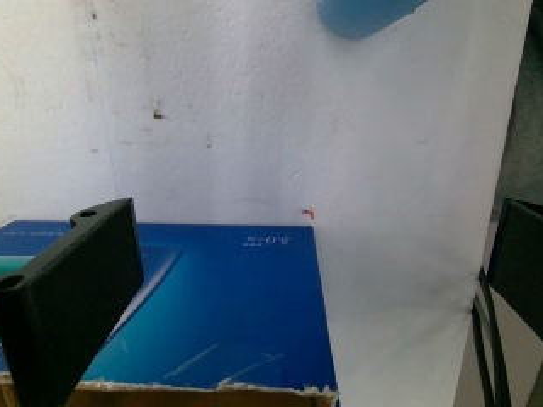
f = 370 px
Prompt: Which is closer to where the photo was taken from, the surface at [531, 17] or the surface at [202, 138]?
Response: It looks like the surface at [202, 138] is nearer.

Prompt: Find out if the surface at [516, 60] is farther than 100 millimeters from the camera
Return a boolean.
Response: True

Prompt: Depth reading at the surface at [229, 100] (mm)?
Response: About 267 millimeters from the camera.

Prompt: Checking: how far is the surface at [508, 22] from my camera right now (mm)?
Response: Approximately 244 millimeters.

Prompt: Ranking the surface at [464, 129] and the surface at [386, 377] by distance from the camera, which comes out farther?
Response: Farther: the surface at [386, 377]

